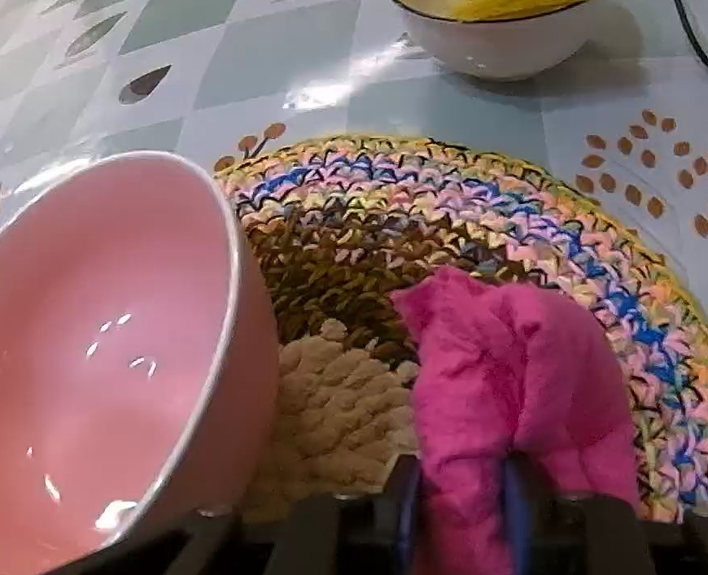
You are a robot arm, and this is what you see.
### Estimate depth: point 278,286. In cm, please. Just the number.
26.3

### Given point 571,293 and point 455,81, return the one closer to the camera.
point 571,293

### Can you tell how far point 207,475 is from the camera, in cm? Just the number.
13.8

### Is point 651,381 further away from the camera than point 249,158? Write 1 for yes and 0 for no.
0

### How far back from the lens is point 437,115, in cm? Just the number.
30.4

